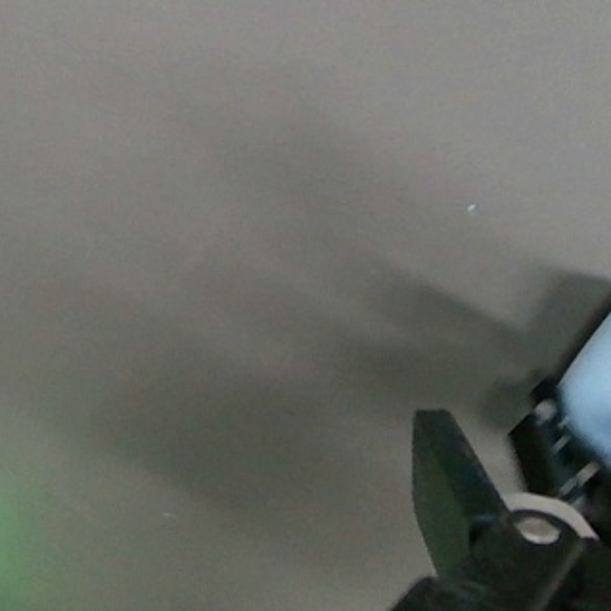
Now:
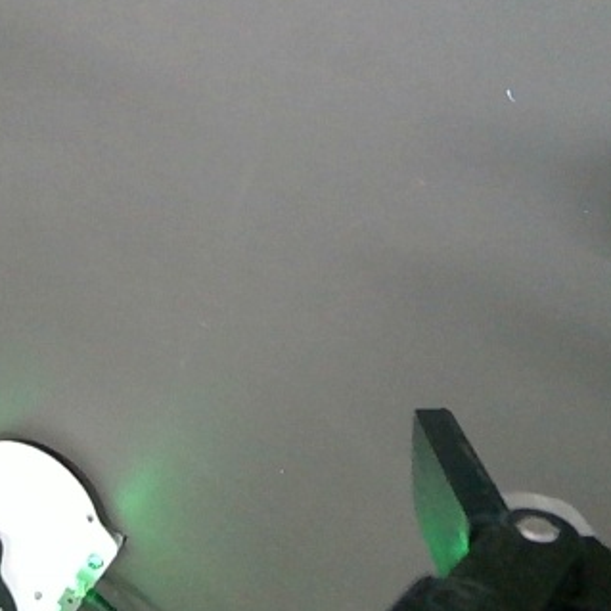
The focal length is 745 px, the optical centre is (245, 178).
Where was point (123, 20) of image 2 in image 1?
[122, 93]
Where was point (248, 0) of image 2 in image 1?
[270, 90]
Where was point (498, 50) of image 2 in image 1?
[506, 161]
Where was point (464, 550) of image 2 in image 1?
on the gripper
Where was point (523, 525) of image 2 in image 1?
on the gripper
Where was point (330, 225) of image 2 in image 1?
[326, 302]
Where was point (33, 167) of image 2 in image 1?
out of view
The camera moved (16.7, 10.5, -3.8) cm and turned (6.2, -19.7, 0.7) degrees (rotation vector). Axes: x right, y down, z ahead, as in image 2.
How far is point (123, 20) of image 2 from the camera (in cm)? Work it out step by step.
In image 1: (122, 93)
Lens distortion: small
Corrected for the turn = (122, 93) rotated by (-6.2, 19.7, -0.7) degrees = (380, 175)
Shift in x = 380 - 123 = 257 px
Pixels from centre = 380 - 245 = 135 px
Depth = (focal length · move right - pixels from centre · move ahead) / shift = (745 · 16.7 - 135 · (-3.8)) / 257 = (12441.5 - (-513)) / 257 = 12954.5 / 257 = 50.4 cm
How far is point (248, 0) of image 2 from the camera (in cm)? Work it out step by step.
In image 1: (270, 90)
Lens distortion: small
Corrected for the turn = (270, 90) rotated by (-6.2, 19.7, -0.7) degrees = (539, 166)
Shift in x = 539 - 248 = 291 px
Pixels from centre = 539 - 245 = 294 px
Depth = (focal length · move right - pixels from centre · move ahead) / shift = (745 · 16.7 - 294 · (-3.8)) / 291 = (12441.5 - (-1117.2)) / 291 = 13558.7 / 291 = 46.6 cm
